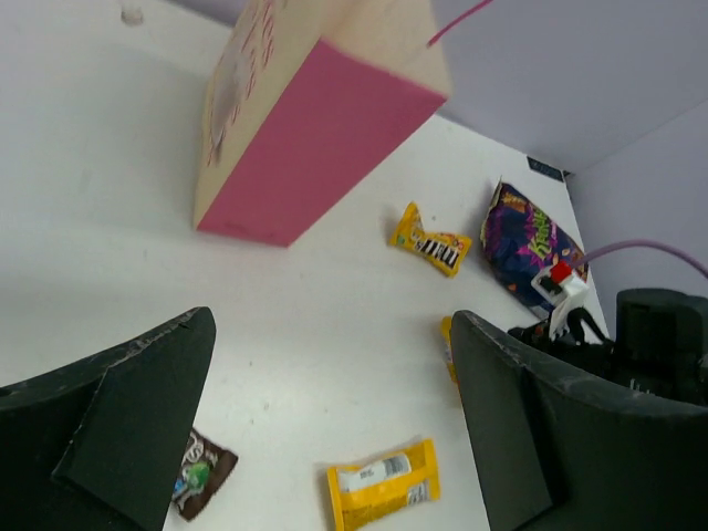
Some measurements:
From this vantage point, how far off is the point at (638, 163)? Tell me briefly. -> 83.8 centimetres, roughly.
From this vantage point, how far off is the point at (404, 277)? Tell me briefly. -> 58.1 centimetres, roughly.
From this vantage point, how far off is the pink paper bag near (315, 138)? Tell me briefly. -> 33.2 centimetres, roughly.
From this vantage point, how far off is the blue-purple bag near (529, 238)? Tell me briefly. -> 64.8 centimetres, roughly.
